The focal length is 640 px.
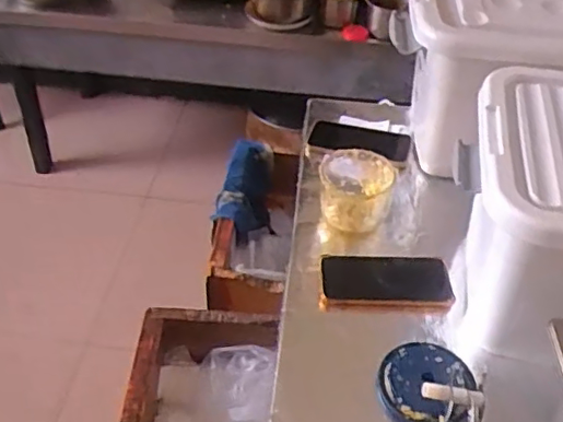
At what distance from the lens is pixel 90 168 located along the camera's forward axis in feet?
7.637

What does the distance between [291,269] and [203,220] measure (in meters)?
1.442

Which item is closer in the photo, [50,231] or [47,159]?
[50,231]

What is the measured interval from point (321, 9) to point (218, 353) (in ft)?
4.034

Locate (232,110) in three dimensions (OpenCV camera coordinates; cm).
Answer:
(-20.5, -41.7, 266.5)

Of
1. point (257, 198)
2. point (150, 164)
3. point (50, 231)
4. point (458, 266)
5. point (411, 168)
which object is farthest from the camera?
point (150, 164)

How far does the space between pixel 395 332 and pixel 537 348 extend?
0.166m

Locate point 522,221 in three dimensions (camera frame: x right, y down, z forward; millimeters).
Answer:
(223, 10, 601)

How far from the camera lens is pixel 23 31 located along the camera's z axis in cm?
192.5

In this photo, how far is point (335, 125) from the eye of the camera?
1104 mm

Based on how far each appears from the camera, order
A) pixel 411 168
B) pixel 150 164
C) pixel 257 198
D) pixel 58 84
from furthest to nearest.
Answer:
pixel 58 84 > pixel 150 164 > pixel 257 198 > pixel 411 168

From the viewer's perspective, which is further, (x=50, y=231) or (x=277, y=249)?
(x=50, y=231)

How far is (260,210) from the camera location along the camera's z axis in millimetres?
1214

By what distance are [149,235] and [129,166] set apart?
36.7 centimetres

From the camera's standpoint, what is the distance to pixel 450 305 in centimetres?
80.6

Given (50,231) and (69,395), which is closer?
(69,395)

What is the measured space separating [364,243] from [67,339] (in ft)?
4.182

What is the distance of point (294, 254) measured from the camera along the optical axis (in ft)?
2.818

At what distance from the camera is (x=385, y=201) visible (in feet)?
2.936

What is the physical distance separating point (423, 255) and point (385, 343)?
159mm

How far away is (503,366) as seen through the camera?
0.744 metres

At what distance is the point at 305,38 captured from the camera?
1.891 meters

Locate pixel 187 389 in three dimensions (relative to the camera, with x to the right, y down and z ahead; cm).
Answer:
(-12.7, 24.1, 86.3)
